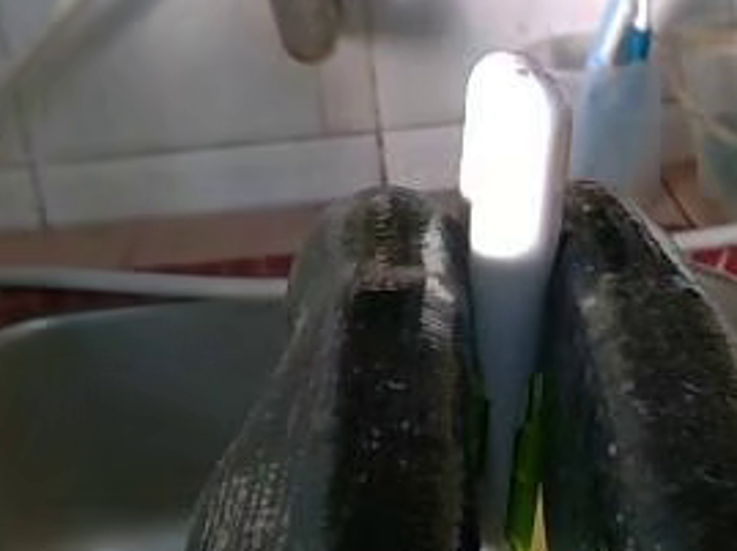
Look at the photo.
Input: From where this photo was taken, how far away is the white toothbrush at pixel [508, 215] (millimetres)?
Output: 83
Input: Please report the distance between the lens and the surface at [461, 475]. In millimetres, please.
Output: 65
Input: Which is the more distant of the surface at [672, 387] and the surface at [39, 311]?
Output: surface at [39, 311]
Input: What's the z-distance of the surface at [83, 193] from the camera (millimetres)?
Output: 600
